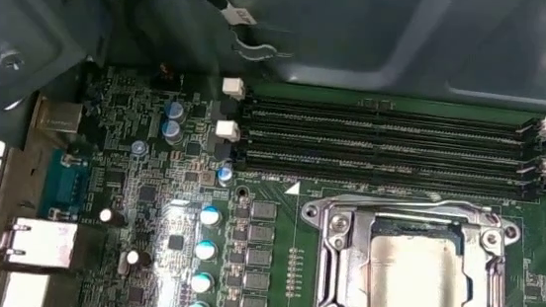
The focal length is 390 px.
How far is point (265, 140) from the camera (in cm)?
18.4
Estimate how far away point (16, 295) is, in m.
0.142
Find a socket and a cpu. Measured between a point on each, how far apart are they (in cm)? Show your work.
Socket: at (335, 285), depth ≈ 17.1 cm
Cpu: at (414, 279), depth ≈ 17.0 cm
Gap in the image plane ≈ 3.5 cm
Depth gap = 17.1 − 17.0 = 0.1 cm
Total distance = √(gap in the image plane² + depth gap²) = √(3.5² + 0.1²) = 3.5 cm
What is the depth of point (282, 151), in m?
0.185
